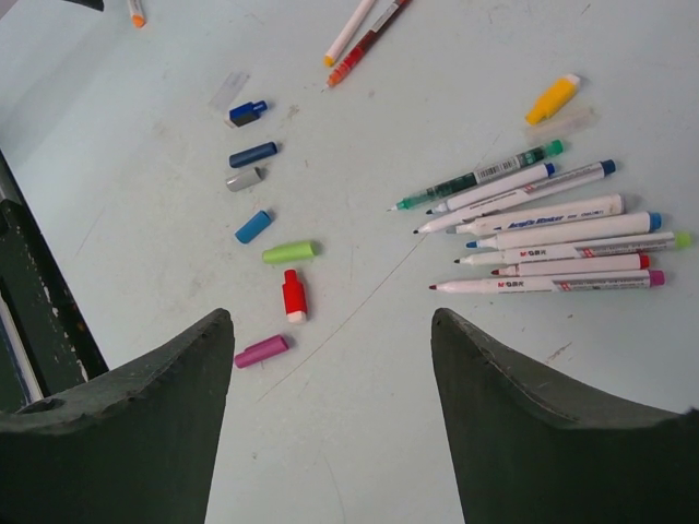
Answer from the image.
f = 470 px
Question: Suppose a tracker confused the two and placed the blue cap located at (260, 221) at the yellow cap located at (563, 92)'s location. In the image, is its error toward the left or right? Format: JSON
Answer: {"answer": "right"}

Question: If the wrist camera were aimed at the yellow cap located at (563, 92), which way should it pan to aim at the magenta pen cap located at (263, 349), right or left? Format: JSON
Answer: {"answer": "left"}

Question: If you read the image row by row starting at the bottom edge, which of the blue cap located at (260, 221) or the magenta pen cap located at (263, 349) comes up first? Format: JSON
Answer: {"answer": "the magenta pen cap"}

